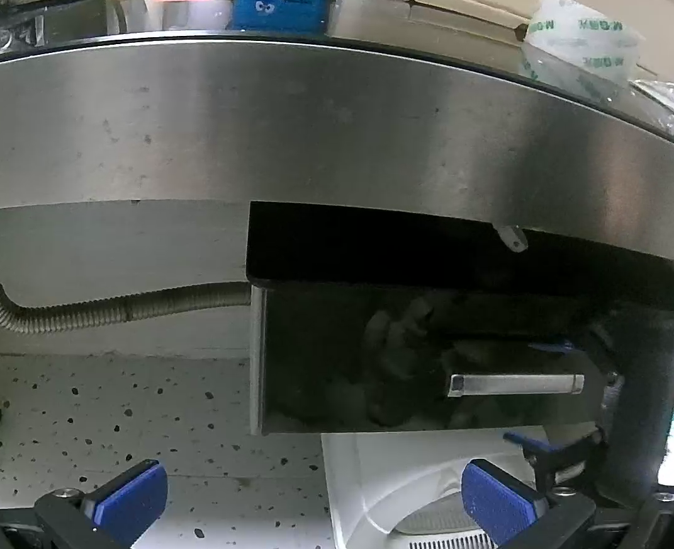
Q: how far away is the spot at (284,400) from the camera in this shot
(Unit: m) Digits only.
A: 0.423
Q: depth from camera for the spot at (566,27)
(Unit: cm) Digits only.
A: 27.0
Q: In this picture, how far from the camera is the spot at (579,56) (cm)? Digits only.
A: 27.5
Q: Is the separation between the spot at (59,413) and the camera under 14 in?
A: Nope.
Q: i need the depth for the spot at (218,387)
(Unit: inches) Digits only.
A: 40.1
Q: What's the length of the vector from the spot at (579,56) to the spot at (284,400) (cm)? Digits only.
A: 38.7
